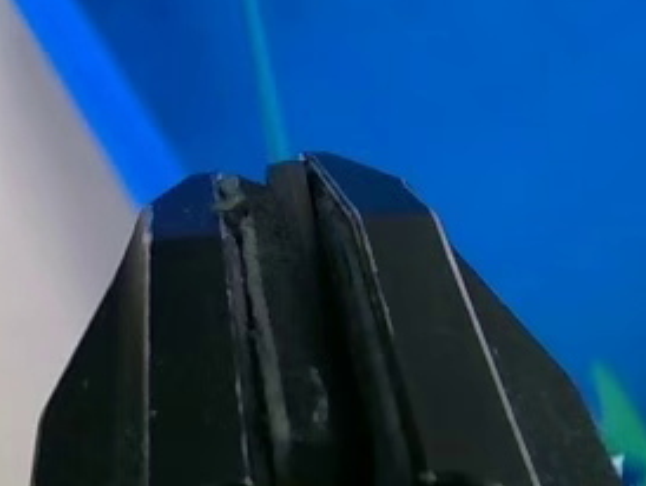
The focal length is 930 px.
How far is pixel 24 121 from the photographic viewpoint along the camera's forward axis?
235 mm

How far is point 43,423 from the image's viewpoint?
0.201 ft

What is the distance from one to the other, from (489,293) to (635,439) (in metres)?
0.13

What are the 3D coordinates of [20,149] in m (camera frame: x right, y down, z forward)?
(-0.079, -0.024, 0.233)

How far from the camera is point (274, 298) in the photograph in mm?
72

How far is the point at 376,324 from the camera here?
65mm

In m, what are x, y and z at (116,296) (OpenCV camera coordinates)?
(-0.015, 0.004, 0.067)

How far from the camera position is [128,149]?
0.528 ft

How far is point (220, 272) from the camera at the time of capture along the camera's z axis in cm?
6.9

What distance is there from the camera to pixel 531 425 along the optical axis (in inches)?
2.48

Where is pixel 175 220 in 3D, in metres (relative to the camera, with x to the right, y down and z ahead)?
(-0.012, -0.002, 0.075)

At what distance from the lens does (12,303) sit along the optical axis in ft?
0.72

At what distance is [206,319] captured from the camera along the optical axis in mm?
66

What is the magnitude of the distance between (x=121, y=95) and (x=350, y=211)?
100mm
